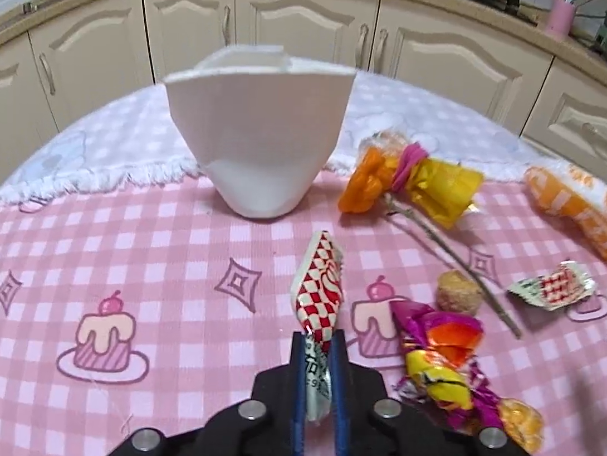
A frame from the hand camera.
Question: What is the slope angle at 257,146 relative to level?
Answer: 80 degrees

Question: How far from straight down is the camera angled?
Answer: 41 degrees

